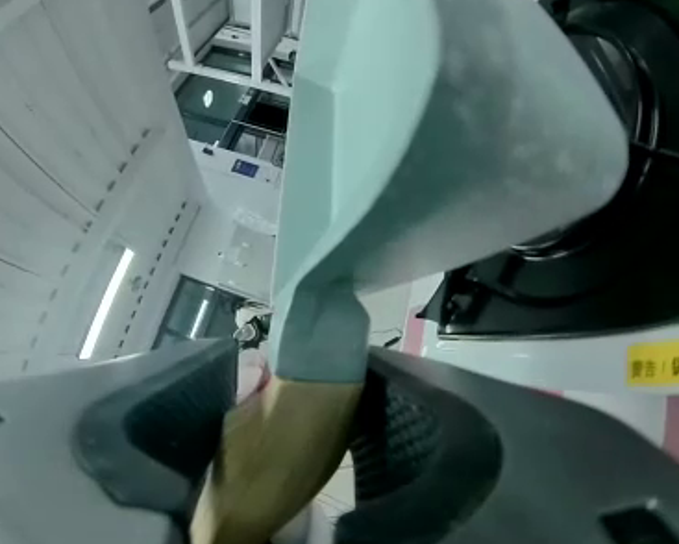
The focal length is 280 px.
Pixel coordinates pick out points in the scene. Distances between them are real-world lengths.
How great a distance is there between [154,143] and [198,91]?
9.524 feet

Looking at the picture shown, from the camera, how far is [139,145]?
2.214 m

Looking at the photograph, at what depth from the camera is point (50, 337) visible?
1820 mm

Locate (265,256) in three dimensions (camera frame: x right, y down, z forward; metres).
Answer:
(-1.072, -0.211, 4.003)

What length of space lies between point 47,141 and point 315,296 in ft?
7.790

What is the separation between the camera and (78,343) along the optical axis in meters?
2.265

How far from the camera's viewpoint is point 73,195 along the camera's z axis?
1.601 meters

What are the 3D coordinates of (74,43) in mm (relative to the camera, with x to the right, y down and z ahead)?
(-1731, -1442, 945)

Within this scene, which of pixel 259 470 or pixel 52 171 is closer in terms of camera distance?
pixel 259 470

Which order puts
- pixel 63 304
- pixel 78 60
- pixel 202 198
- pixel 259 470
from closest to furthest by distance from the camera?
pixel 259 470
pixel 78 60
pixel 63 304
pixel 202 198

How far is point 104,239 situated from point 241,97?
3740 mm

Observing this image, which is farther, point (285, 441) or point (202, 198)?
point (202, 198)

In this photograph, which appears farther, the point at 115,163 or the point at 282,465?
the point at 115,163

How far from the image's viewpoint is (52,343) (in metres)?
1.857

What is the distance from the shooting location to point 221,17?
116.2cm

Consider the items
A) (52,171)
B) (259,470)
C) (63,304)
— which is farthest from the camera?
(63,304)

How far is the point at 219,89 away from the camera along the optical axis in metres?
4.209

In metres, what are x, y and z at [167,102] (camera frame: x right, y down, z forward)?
(-1.776, -1.720, 2.215)

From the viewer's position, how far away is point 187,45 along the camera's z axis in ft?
3.304

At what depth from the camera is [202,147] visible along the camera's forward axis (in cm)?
409.6

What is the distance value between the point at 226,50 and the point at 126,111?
3.696 metres

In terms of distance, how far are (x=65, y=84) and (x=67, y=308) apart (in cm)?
201.4

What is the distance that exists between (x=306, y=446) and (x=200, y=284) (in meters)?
4.510
